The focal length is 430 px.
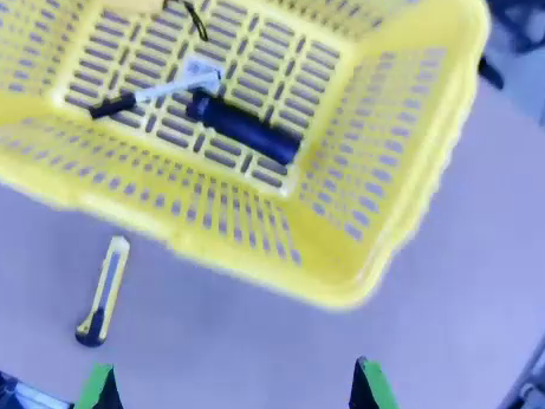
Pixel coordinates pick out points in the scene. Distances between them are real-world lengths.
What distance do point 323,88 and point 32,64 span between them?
289 mm

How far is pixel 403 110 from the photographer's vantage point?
0.32 metres

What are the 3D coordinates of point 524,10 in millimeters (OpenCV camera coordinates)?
(1010, -786, 1387)

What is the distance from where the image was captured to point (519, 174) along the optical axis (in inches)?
19.94

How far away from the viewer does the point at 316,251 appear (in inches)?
13.29

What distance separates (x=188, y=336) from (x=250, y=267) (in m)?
0.25

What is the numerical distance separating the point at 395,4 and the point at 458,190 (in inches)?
10.30

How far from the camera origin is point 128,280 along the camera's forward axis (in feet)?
1.50

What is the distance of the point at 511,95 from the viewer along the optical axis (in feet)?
4.80

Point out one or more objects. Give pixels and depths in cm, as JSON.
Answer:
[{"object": "basket", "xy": [206, 124], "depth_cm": 39.8}, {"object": "stapler", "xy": [242, 131], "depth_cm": 39.5}]

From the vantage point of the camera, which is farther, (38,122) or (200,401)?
(200,401)

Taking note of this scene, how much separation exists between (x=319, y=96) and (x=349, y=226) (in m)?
0.17

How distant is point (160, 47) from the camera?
1.344 ft

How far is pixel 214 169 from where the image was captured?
17.32 inches

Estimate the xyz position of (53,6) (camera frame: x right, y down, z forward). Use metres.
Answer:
(-0.189, -0.182, 0.322)

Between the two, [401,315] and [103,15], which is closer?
[103,15]

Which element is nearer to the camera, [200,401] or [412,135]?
[412,135]

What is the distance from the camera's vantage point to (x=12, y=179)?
239 millimetres
